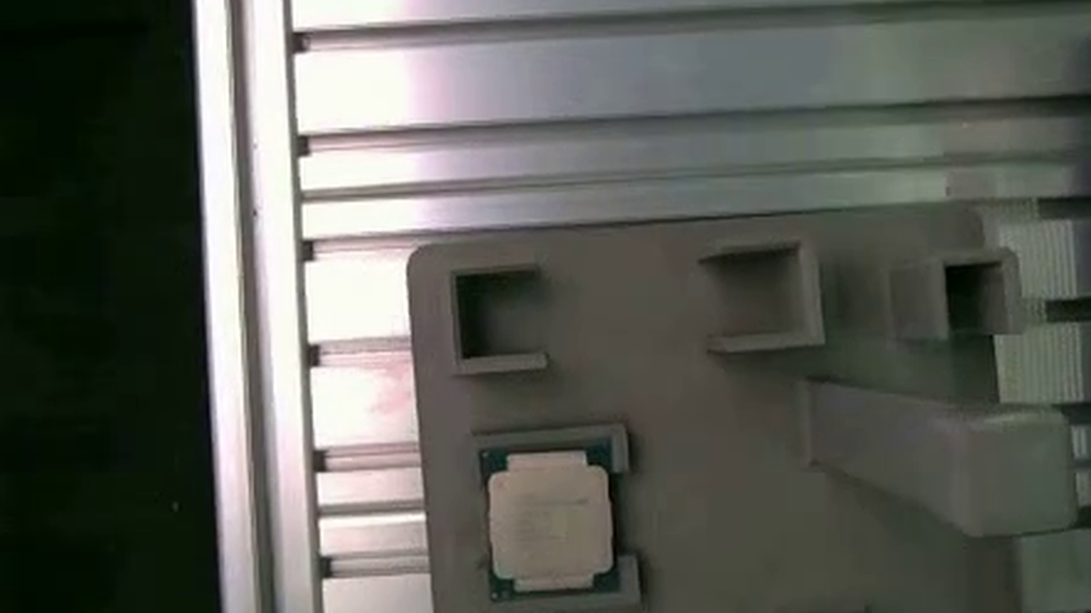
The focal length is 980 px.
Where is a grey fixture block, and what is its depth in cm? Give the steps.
Pixel: (961, 294)
Opposite edges: (890, 300), (1020, 289)
Size in pixels = sqrt((1020 - 890)^2 + (300 - 289)^2) = 130 px
Real size: about 4.3 cm
Depth = focal length * real size / size in pixels = 980 * 4.3 / 130 = 32.4 cm
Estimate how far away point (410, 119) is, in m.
0.372
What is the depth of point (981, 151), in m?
0.374
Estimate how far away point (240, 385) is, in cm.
36.7
